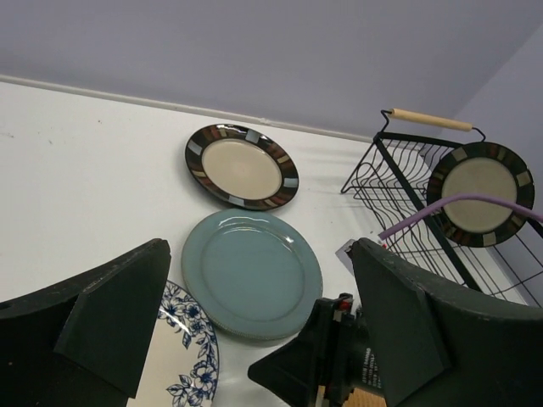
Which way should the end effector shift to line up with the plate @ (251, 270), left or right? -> left
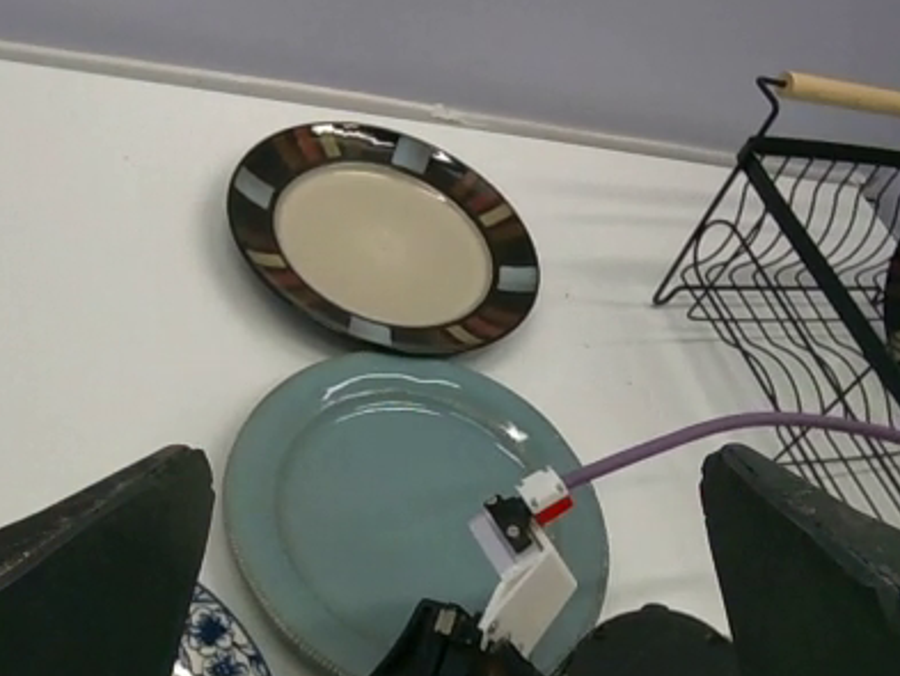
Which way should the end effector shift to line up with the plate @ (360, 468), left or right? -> left
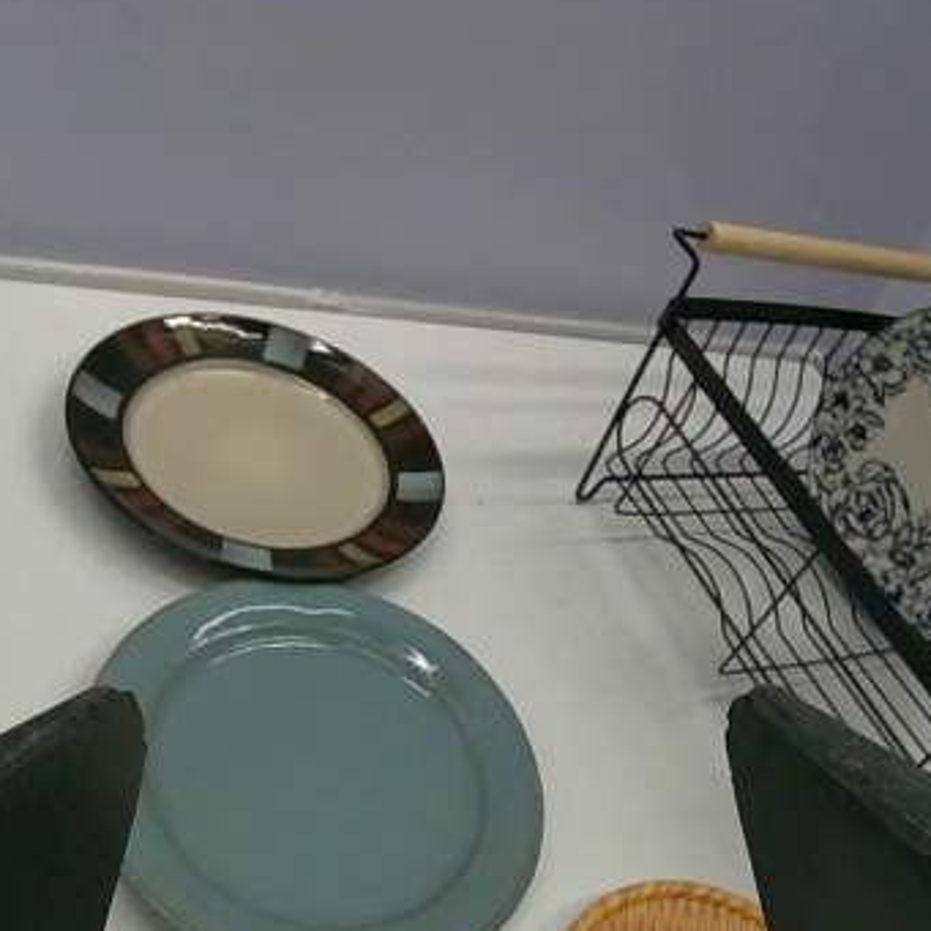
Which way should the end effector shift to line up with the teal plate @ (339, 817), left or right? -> left
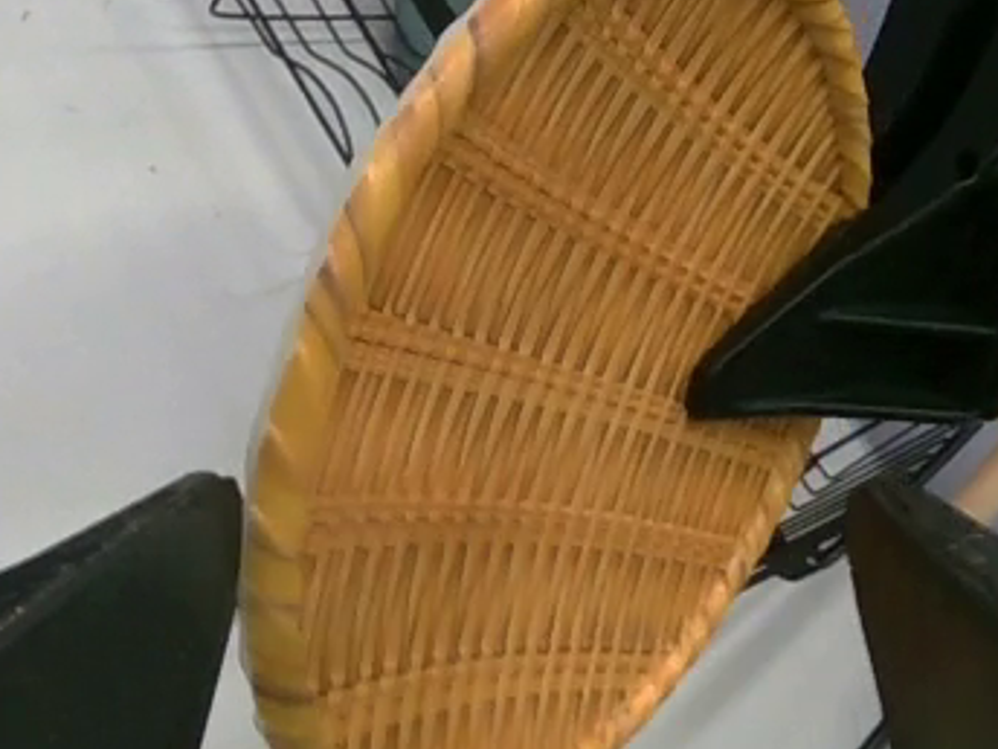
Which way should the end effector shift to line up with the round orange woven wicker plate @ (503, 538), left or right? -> left
